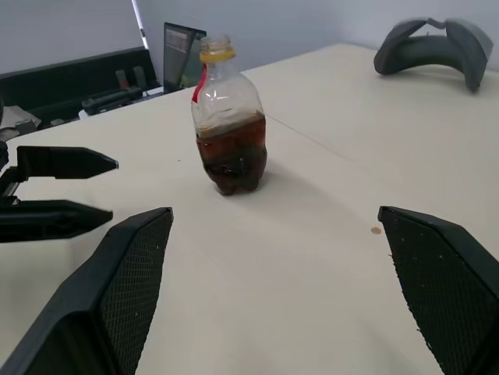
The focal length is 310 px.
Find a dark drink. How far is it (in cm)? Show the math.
Position in the image: (231, 154)
Edge pixels: (192, 119), (263, 108)
Size in pixels = √((263 - 192)² + (119 - 108)²) = 72 px
Physical size ≈ 7.0 cm
Depth = focal length × physical size / size in pixels = 310 × 7.0 / 72 = 30.1 cm
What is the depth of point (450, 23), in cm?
44.1
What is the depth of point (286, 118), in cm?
48.3
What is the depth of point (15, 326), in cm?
23.8
